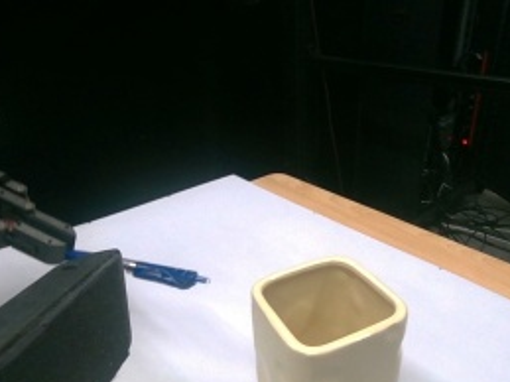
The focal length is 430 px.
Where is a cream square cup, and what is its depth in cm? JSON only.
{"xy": [329, 316], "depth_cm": 32.4}
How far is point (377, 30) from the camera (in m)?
1.40
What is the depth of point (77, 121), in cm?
116.0
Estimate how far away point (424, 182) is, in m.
1.88
